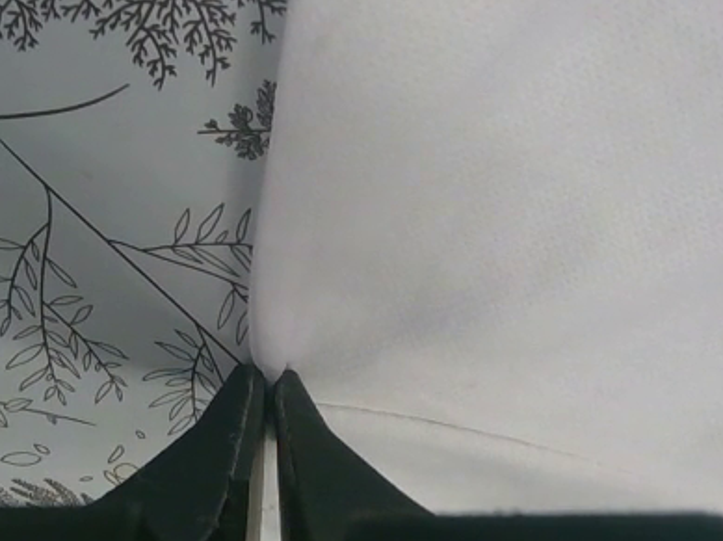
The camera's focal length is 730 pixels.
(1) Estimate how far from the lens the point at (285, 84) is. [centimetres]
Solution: Approx. 11.0 centimeters
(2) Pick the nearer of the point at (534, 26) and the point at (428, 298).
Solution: The point at (534, 26)
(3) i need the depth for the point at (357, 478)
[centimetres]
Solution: Approx. 8.8 centimeters
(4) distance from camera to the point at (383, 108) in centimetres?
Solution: Approx. 11.5 centimeters
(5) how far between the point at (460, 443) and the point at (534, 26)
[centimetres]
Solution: Approx. 9.2 centimeters
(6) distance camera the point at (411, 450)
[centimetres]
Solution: Approx. 16.5 centimeters
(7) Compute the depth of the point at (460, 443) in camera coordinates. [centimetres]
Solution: Approx. 16.6 centimeters
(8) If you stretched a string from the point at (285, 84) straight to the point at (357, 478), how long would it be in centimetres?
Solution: Approx. 5.9 centimeters
